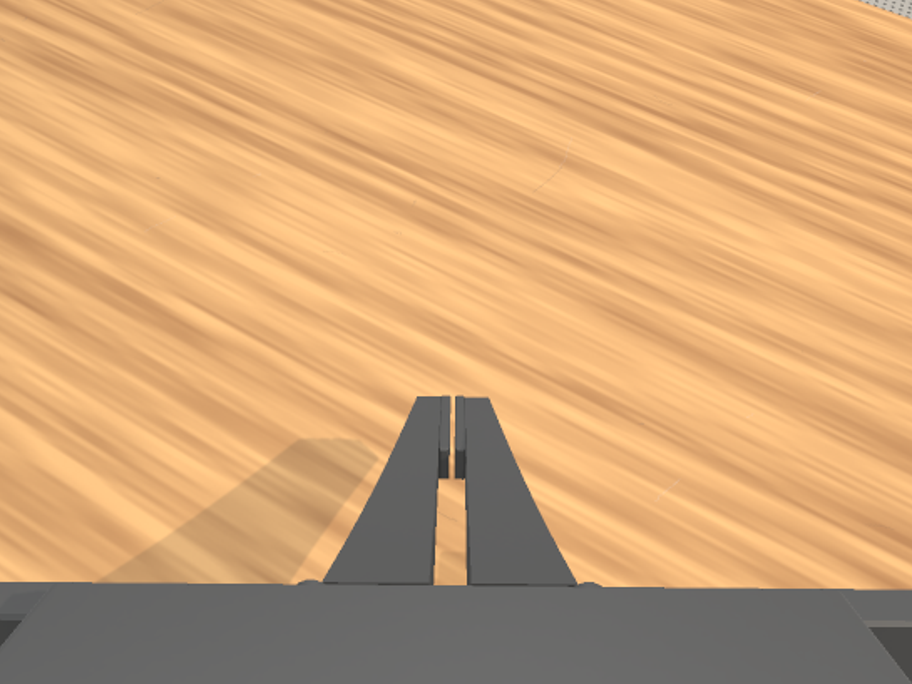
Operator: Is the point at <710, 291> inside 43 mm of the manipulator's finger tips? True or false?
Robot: false
